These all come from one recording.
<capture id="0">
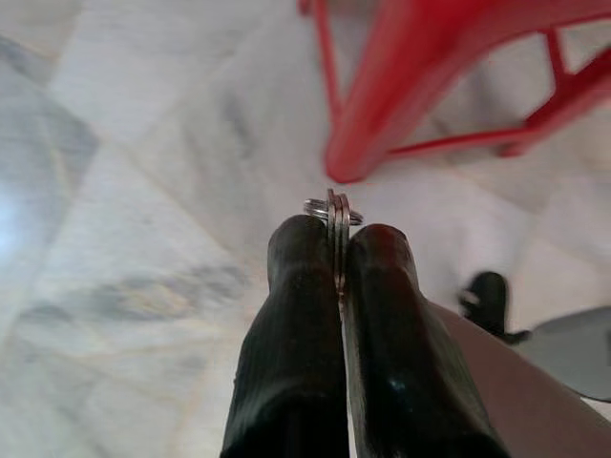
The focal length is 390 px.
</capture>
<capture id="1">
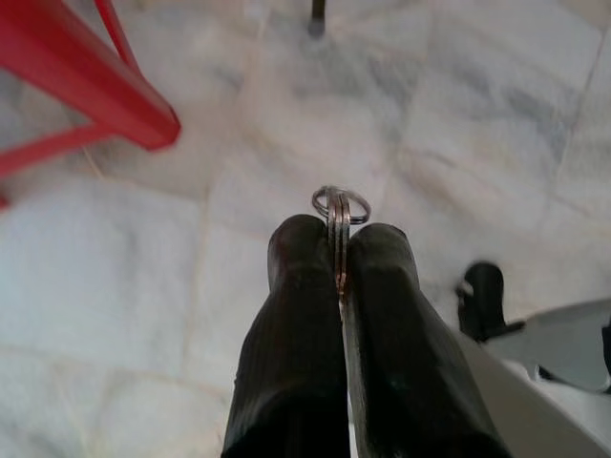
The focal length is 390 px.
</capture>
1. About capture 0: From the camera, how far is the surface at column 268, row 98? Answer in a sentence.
I'd estimate 62.4 cm.
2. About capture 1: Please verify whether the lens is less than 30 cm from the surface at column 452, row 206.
no
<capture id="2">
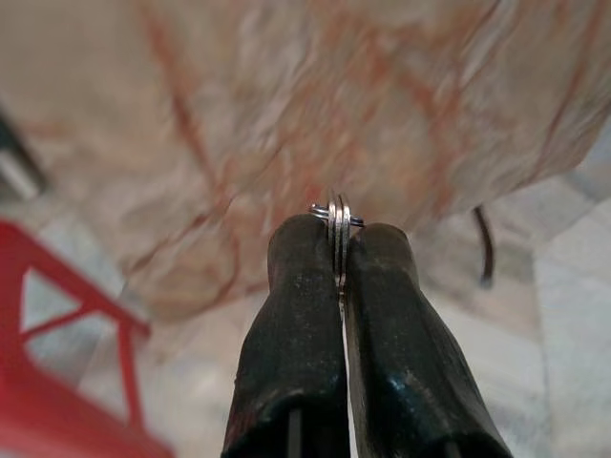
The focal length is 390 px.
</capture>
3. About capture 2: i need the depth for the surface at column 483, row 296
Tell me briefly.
About 86.6 cm.
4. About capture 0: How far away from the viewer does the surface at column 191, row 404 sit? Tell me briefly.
Estimated at 62.0 cm.
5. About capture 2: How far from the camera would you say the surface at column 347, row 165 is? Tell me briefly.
Around 52.9 cm.
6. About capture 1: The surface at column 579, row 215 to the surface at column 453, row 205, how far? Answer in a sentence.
That's roughly 22.7 cm.
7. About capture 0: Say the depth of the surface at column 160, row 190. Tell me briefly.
62.3 cm.
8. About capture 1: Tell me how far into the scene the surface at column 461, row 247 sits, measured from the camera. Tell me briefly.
65.4 cm, roughly.
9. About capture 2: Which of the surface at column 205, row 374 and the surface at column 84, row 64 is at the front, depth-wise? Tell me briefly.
Closer: the surface at column 84, row 64
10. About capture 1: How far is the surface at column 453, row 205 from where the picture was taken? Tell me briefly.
Maybe 65.3 cm.
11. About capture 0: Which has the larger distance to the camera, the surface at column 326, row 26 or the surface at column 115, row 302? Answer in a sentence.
The surface at column 115, row 302 is deeper.
